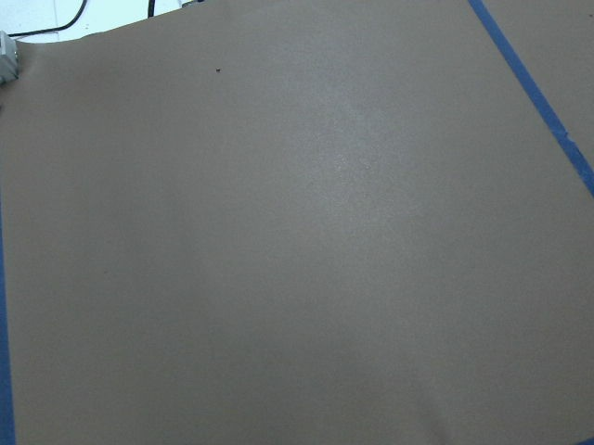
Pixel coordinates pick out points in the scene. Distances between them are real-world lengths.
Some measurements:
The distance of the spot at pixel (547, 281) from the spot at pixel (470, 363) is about 72 mm.
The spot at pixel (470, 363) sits 250 mm from the camera.
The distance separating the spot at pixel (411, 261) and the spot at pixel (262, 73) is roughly 189 mm.
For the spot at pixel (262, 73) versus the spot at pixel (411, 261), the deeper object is the spot at pixel (262, 73).
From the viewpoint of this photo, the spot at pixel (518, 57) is 328 mm away.
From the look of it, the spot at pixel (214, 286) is 279 mm from the camera.
